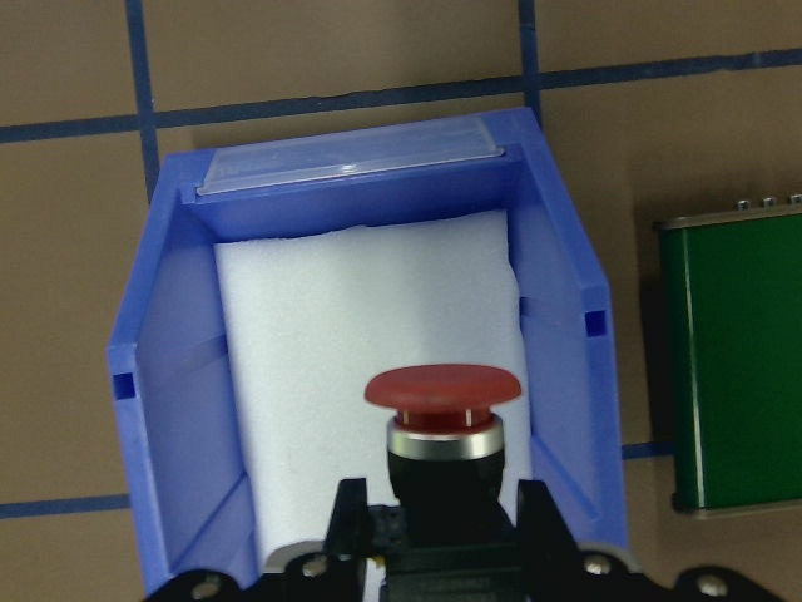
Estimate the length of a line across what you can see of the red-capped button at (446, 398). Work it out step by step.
Actual size ≈ 3.4 cm
Endpoints: (366, 398), (514, 398)
Size in the image = 514 - 366 = 148 px
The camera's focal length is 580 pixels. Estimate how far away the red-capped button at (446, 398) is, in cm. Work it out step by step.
Depth = focal length × actual size / size in the image = 580 × 3.4 / 148 = 13.3 cm
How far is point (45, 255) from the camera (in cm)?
36.3
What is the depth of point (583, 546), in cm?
12.1
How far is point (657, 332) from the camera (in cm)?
37.2
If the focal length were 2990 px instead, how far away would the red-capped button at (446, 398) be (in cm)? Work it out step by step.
Depth = focal length × actual size / size in the image = 2990 × 3.4 / 148 = 68.7 cm
